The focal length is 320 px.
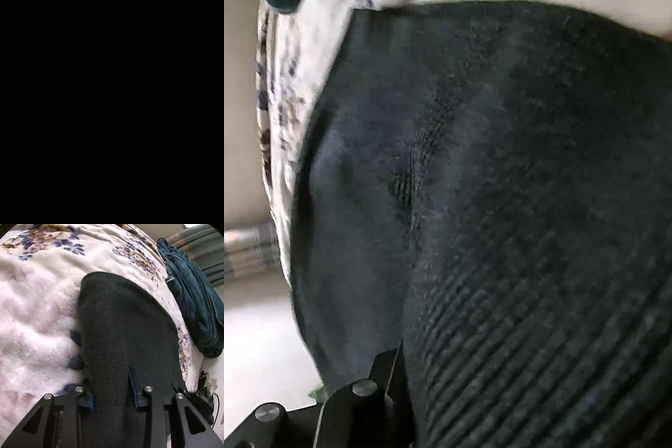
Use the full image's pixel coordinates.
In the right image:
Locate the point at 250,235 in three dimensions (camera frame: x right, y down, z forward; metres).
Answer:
(-1.310, 0.058, 1.844)

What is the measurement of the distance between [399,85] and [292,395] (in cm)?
231.4

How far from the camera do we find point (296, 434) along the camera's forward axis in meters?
0.071

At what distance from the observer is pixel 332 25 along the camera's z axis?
0.236 metres

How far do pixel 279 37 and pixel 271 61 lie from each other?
0.107 m

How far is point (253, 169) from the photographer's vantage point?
1693 mm

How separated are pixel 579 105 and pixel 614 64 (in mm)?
13

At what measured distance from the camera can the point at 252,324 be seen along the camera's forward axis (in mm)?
1913

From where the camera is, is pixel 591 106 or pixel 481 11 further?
pixel 481 11

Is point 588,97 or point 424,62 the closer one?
point 588,97

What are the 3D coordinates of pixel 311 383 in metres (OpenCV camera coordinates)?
(-0.957, 1.096, 1.899)

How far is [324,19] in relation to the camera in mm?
252

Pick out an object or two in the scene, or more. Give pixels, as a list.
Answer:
- black knit garment (559,202)

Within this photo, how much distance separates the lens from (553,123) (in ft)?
0.222

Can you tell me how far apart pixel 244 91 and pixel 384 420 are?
1.868 m

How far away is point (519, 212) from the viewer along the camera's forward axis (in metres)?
0.070

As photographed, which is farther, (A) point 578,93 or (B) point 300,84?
(B) point 300,84

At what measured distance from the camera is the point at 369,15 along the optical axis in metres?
0.146
